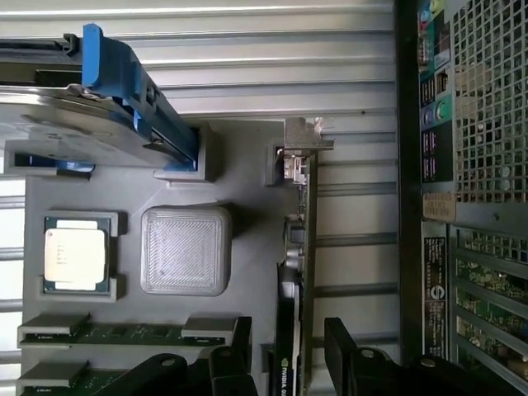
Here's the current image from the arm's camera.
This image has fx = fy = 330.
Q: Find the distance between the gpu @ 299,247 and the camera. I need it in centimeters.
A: 17.8 centimeters
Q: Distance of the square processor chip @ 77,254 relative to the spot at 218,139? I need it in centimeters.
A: 13.1 centimeters
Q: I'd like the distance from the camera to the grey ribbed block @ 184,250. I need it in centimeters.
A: 10.3 centimeters
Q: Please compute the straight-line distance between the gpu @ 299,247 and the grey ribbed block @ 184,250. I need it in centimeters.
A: 8.8 centimeters
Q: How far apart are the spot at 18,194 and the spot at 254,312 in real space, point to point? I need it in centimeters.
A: 20.2 centimeters
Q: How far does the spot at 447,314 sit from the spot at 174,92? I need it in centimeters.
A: 26.3 centimeters
